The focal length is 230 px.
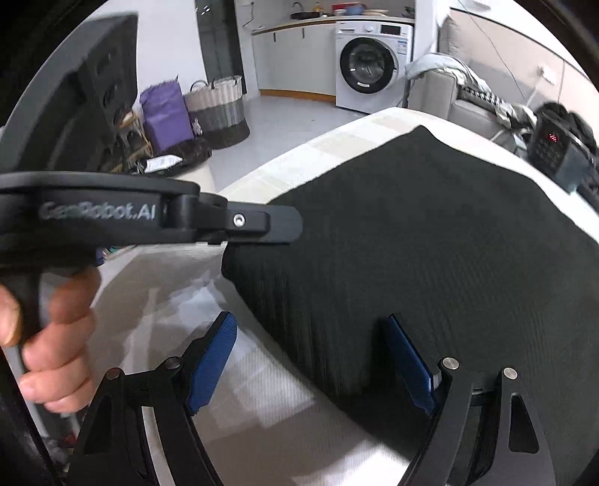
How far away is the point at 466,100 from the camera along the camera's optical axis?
1077 mm

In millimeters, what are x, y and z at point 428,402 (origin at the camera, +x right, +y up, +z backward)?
(48, -57, -67)

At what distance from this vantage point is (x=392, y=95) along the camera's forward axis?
4.985 ft

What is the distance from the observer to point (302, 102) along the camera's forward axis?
7.388ft

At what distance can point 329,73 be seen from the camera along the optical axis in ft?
6.074

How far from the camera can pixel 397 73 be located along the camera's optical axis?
1298 millimetres

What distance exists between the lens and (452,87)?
37.84 inches

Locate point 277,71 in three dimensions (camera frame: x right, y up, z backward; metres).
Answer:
(-0.383, 2.389, -2.207)

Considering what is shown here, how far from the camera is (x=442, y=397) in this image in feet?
0.211

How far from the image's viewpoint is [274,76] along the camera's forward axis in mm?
2304

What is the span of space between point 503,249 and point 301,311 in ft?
0.623

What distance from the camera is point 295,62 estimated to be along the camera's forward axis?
197.5cm

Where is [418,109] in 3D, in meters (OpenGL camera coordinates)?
(0.840, 1.114, -1.312)

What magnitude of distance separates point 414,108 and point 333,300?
1.911 metres
